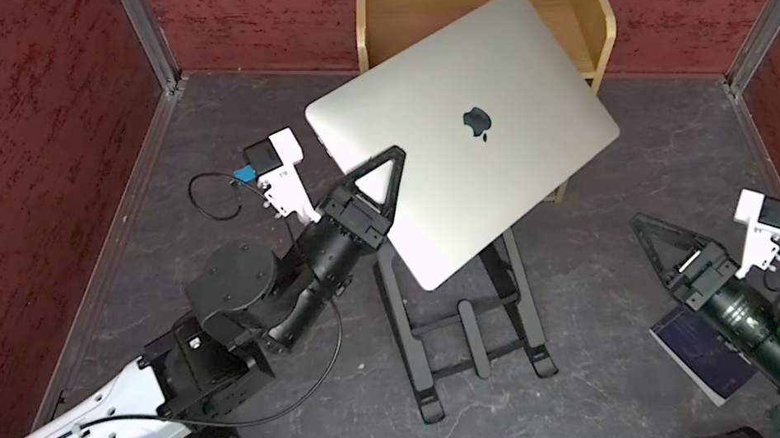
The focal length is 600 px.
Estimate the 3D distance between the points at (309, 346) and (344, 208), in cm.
46.0
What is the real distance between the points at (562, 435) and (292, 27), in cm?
84.8
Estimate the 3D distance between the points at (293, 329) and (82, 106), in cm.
67.9
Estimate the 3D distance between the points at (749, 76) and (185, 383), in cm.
118.9
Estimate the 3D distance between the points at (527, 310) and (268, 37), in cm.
72.6
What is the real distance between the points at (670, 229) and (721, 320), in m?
0.10
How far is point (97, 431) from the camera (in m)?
0.45
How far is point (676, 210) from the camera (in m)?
1.04
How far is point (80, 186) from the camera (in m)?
0.96
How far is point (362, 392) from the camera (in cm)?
84.1
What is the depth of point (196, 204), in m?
0.55
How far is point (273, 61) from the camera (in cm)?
125.0
